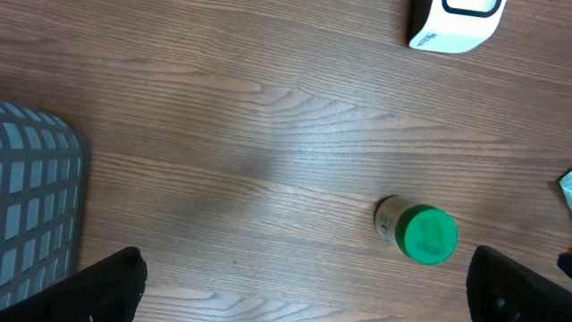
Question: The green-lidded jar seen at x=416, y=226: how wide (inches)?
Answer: approximately 2.4 in

